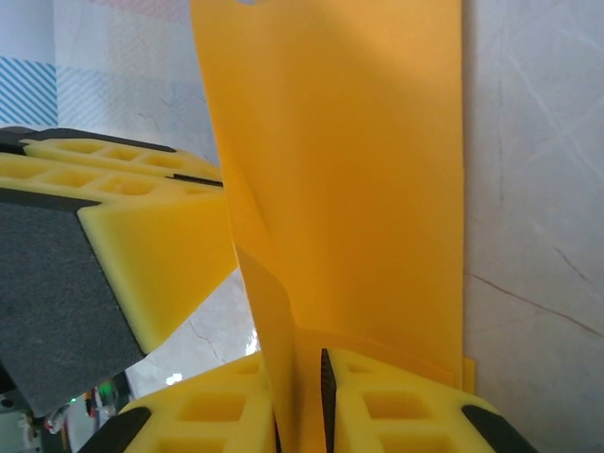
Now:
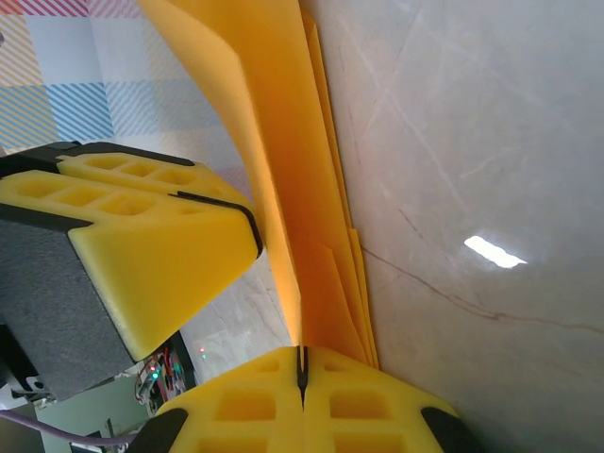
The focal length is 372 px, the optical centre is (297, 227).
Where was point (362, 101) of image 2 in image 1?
[523, 138]
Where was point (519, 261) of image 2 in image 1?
out of view
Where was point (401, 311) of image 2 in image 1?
[530, 348]
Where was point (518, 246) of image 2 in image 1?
out of view
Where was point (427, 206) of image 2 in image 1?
[600, 248]
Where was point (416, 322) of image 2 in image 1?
[553, 360]
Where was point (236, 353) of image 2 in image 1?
hidden
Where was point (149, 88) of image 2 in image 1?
[147, 81]
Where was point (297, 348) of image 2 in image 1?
on the gripper
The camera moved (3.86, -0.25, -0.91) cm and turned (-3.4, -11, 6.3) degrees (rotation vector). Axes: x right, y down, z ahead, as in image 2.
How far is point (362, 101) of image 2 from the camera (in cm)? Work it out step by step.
Same point in image 1: (523, 138)
Lens distortion: small
Without the rotation = (523, 138) rotated by (3.4, 11, -6.3) degrees = (626, 65)
Parallax in x = 626 - 362 = 264 px
Pixels from centre = 626 - 297 = 329 px
Depth = (focal length * move right - pixels from centre * move ahead) / parallax = (372 * 3.86 - 329 * (-0.91)) / 264 = (1435.92 - (-299.39)) / 264 = 1735.31 / 264 = 6.6 cm
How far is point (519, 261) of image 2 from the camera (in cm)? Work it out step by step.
Same point in image 1: out of view, so can't triangulate
Depth: about 4.7 cm
